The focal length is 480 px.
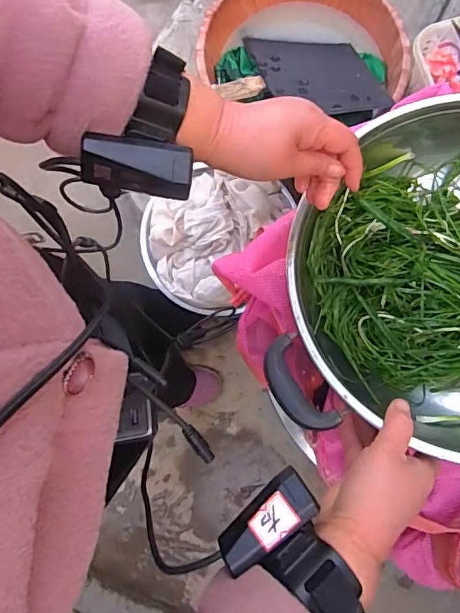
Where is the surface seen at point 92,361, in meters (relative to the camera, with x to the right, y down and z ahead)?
(-0.071, 0.027, 0.274)

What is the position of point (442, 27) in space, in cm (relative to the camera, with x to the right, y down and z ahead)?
(33.1, -43.5, 66.3)

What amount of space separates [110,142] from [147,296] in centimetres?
77.3

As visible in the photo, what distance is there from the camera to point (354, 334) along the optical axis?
457 millimetres

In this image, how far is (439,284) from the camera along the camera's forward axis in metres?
0.45

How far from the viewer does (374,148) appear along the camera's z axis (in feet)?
1.67

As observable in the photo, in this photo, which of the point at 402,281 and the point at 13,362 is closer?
the point at 13,362

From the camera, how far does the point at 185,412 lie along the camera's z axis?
122.6 cm

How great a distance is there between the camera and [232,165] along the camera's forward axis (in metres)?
0.35

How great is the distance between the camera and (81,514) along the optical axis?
0.922 ft

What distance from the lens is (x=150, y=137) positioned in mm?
315

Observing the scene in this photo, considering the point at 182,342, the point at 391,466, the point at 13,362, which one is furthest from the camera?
the point at 182,342

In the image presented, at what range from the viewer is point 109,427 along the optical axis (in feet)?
0.96

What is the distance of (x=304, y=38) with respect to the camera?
871 mm

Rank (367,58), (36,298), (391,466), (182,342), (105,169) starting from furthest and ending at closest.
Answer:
(367,58) > (182,342) > (391,466) > (105,169) > (36,298)

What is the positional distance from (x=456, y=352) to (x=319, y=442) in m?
0.24

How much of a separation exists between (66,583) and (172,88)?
293mm

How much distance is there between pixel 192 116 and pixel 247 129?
0.04 meters

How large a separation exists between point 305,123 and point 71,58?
0.516 ft

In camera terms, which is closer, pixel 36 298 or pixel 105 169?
pixel 36 298

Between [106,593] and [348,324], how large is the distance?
1023 mm

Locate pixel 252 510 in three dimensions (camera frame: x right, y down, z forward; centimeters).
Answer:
(1.9, 13.5, 34.1)

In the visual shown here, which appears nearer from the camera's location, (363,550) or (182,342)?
(363,550)
